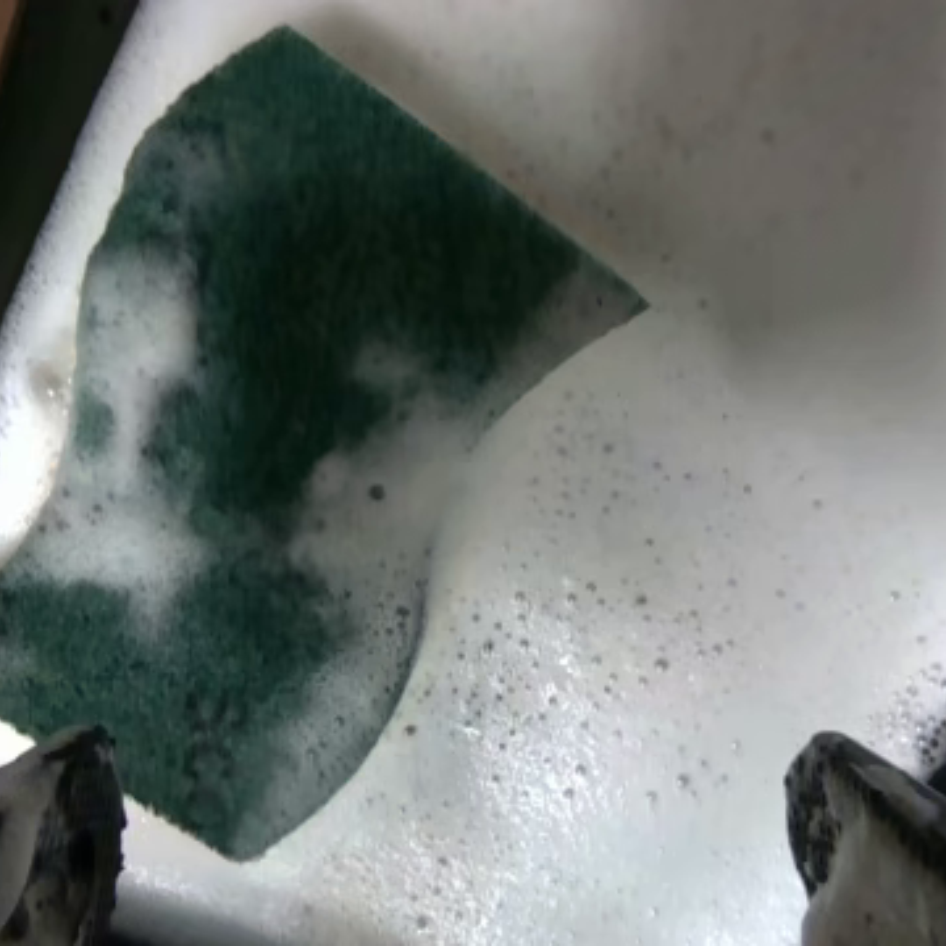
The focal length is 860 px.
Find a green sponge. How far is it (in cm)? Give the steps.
Pixel: (335, 298)
Edge pixels: (80, 336), (427, 548)
Size in the image = sqrt((427 - 80)^2 + (548 - 336)^2) = 407 px
Physical size ≈ 6.6 cm
Distance = focal length * physical size / size in the image = 860 * 6.6 / 407 = 13.9 cm
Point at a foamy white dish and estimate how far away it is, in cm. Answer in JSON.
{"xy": [907, 193], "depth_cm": 15.0}
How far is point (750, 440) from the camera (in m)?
0.159
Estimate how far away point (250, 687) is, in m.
0.143
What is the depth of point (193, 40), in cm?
15.1
